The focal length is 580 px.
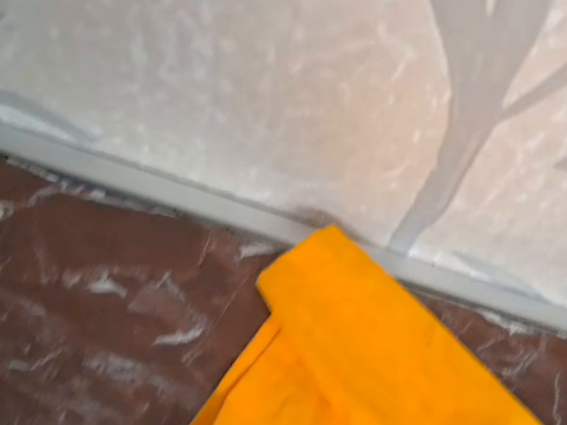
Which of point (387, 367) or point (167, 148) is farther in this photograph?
point (167, 148)

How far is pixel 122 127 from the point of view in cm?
43.9

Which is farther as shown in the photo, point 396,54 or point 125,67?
point 125,67

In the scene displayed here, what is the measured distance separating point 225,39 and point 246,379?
0.647 feet

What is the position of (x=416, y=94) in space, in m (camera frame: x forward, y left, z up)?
(0.347, -0.079, 0.061)

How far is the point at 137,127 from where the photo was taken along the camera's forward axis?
0.43 metres

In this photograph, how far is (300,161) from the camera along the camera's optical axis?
42.0 centimetres

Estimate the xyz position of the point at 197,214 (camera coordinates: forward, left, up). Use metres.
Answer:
(0.449, 0.062, -0.005)

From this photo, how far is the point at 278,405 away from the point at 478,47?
23.6 centimetres

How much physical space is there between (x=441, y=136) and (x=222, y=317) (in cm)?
18.6

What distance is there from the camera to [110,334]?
38.9 centimetres

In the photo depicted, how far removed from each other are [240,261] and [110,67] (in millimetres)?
143

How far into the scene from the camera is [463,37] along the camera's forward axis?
12.20 inches

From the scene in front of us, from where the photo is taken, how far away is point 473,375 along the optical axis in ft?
1.25

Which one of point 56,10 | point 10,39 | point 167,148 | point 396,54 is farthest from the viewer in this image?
point 167,148

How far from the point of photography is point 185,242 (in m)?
0.43

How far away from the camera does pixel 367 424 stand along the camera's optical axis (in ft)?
1.18

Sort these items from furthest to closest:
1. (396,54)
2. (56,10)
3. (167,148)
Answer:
(167,148)
(56,10)
(396,54)

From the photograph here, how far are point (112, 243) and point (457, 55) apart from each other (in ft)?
0.83

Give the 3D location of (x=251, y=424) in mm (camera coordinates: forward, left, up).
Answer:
(367, 20, -131)

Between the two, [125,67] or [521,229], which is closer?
[125,67]

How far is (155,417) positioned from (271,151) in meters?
0.19

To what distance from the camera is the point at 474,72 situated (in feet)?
1.06
